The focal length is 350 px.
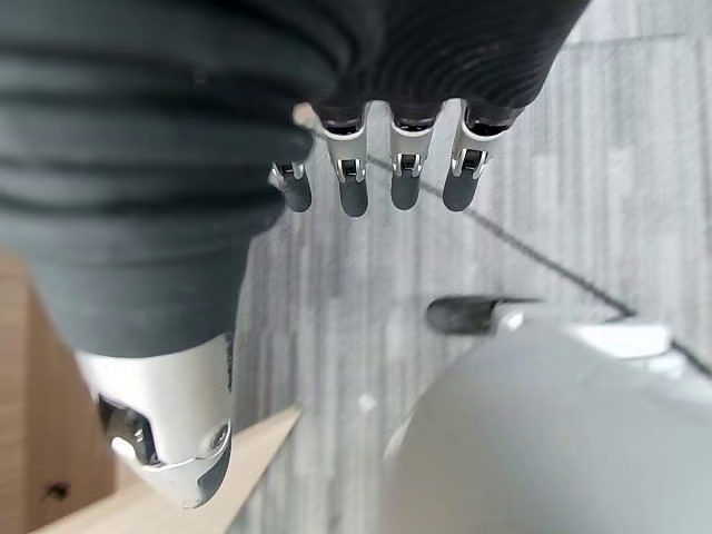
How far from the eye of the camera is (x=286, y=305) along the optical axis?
0.67 metres

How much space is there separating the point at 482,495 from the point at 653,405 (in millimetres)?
107

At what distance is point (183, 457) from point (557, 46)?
11.7cm

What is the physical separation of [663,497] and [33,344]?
91.8 centimetres

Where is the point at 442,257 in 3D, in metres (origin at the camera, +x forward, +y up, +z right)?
(0.601, 0.044, 0.176)

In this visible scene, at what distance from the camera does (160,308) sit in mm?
57

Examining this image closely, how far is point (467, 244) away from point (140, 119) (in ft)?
1.98

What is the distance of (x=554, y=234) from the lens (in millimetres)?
560

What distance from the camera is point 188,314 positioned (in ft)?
0.20

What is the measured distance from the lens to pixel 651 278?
521 mm

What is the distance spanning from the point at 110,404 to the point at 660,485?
0.21m

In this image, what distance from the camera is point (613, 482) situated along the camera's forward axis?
0.16 m

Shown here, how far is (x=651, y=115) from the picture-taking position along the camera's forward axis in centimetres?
53.7

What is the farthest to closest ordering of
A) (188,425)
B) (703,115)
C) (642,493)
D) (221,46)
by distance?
(703,115), (642,493), (188,425), (221,46)

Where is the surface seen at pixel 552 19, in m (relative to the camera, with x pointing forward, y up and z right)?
(0.063, 0.048, 0.038)

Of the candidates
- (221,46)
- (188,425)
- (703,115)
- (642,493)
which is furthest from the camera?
(703,115)

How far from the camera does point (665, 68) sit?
1.757ft

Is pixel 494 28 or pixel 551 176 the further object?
pixel 551 176

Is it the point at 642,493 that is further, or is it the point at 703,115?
the point at 703,115

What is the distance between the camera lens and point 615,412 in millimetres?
186

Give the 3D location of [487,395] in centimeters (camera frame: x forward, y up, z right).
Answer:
(20.9, -6.7, 8.8)

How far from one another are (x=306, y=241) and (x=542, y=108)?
457mm
